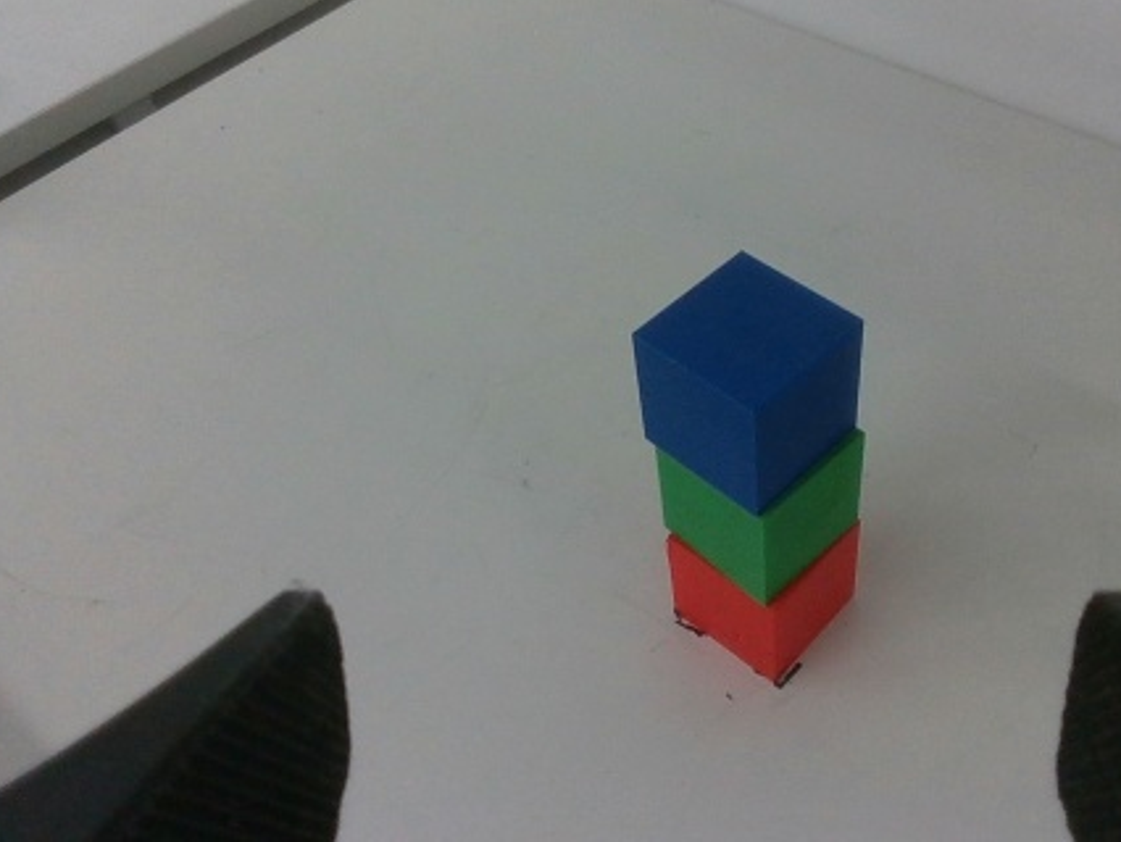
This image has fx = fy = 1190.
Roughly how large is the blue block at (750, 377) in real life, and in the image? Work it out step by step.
Real span ≈ 7.3 cm
Edges: (658, 313), (842, 441)
Apparent span = √((842 - 658)² + (441 - 313)²) = 224 px
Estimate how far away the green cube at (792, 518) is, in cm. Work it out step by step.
Real span ≈ 6.2 cm
Edges: (675, 531), (856, 512)
Apparent span = √((856 - 675)² + (531 - 512)²) = 182 px
Distance = focal length · real span / apparent span = 1190 · 6.2 / 182 = 40.5 cm
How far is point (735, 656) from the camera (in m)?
0.452
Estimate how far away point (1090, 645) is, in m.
0.112
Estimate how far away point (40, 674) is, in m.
0.475
